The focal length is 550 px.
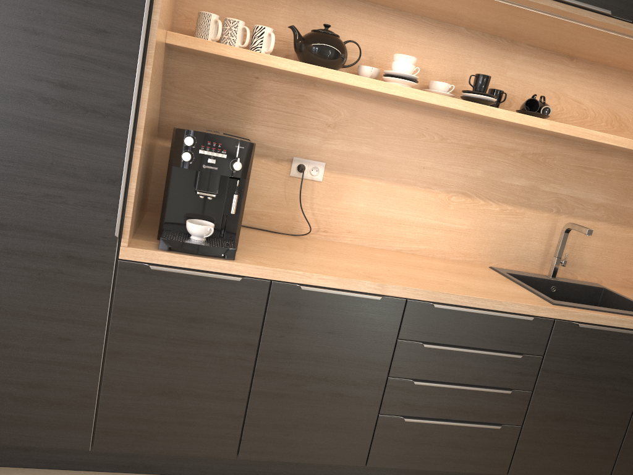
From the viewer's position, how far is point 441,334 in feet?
6.69

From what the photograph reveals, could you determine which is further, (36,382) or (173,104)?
(173,104)

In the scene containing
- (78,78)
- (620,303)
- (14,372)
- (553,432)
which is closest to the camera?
(78,78)

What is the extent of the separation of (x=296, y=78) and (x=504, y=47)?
3.11 ft

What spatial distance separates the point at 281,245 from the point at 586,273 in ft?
5.40

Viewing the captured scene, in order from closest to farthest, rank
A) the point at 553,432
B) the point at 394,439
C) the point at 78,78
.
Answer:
the point at 78,78, the point at 394,439, the point at 553,432

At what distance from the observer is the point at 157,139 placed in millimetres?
2244

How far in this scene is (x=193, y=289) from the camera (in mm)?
1815

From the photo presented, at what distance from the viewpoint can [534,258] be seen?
2.72m

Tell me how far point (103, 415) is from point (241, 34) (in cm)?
145

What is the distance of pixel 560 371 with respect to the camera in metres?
2.18

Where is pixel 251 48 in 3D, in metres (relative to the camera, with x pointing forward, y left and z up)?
(2.08, 0.25, 0.72)

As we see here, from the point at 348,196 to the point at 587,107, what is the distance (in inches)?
47.9

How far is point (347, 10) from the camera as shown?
2271 mm

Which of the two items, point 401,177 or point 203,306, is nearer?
point 203,306

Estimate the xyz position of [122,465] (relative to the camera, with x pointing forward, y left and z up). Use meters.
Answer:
(1.97, 0.70, -0.82)

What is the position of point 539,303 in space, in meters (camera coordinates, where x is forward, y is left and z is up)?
(2.12, -0.87, -0.26)

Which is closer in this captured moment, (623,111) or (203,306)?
(203,306)

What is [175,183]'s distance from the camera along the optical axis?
6.10 feet

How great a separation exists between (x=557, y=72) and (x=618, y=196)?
2.35ft

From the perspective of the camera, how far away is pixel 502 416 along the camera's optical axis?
2.18m

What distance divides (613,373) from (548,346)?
0.34 m

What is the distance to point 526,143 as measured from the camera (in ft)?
8.42
